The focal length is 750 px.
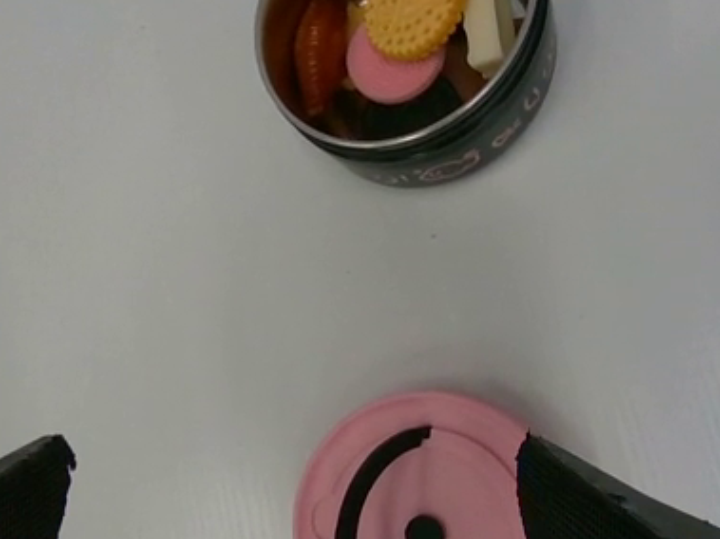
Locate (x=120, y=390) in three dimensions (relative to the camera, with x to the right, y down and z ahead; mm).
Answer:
(-131, 66, 395)

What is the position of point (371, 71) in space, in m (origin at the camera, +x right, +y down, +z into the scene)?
(0.004, -0.088, 0.344)

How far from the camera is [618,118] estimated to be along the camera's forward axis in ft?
1.080

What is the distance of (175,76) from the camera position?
42.1 centimetres

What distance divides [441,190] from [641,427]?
134mm

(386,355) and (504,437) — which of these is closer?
(504,437)

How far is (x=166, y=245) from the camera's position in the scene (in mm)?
401

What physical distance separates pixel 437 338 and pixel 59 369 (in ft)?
0.728

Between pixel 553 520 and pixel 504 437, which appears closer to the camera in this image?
pixel 553 520

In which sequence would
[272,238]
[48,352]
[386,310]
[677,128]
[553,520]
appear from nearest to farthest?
1. [553,520]
2. [677,128]
3. [386,310]
4. [272,238]
5. [48,352]

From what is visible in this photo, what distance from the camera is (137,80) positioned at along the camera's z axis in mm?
430

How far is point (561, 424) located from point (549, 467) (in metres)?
0.190

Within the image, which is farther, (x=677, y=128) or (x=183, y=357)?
(x=183, y=357)

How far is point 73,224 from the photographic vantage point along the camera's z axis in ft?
1.407

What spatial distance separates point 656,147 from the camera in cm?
32.1

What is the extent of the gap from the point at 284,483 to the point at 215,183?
6.33 inches

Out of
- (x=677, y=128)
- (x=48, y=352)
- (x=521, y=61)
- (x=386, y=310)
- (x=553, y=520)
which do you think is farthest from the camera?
(x=48, y=352)

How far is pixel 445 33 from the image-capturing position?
32.3 centimetres

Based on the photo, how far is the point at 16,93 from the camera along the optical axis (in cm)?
46.6

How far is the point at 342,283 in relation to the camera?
36.0 centimetres

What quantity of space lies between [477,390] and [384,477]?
0.183 ft

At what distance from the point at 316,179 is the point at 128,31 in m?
0.161

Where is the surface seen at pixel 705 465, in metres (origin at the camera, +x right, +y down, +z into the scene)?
(0.133, 0.076, 0.290)
